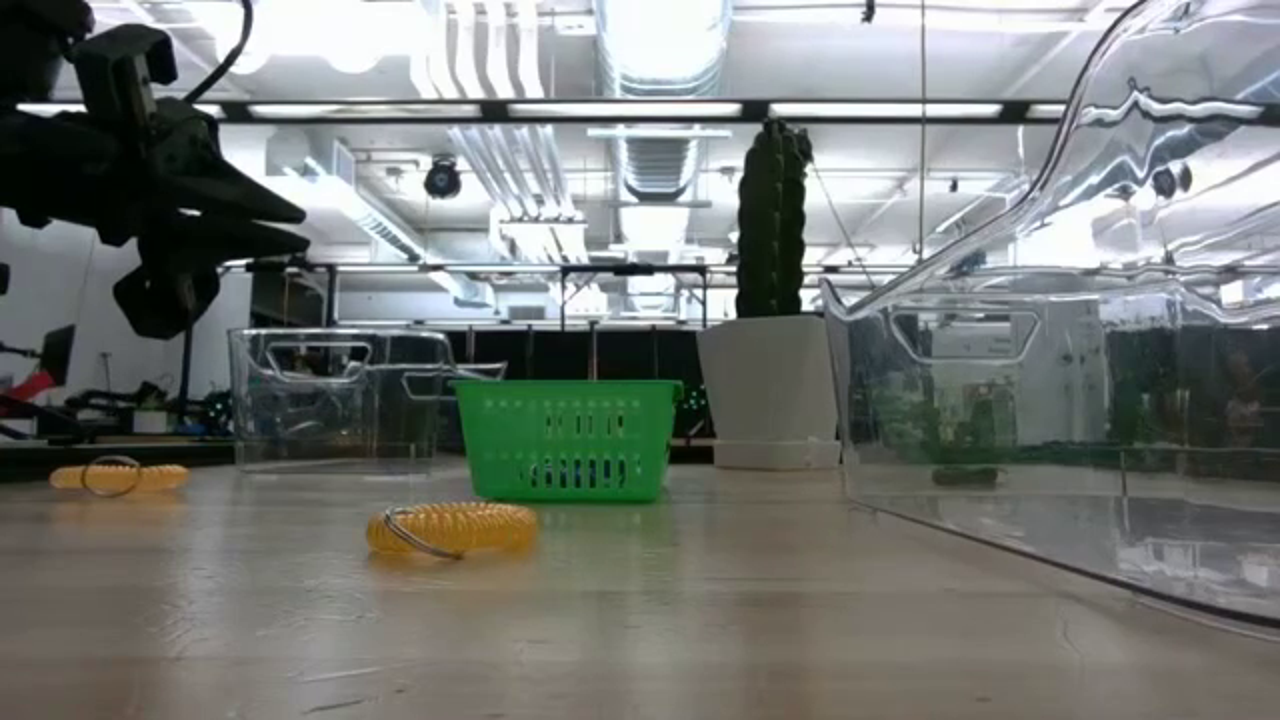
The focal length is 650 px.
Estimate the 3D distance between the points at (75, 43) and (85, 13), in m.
0.019
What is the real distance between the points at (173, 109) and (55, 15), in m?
0.069
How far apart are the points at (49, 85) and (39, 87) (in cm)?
1.6
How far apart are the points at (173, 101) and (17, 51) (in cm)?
7.6
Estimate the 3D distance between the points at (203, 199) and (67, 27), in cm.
14.0
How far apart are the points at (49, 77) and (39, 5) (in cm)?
3.8
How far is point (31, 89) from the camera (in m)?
0.385
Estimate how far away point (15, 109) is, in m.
0.369
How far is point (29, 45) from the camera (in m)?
0.369
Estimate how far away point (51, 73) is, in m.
0.383
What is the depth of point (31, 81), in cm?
38.4
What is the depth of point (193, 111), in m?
0.428
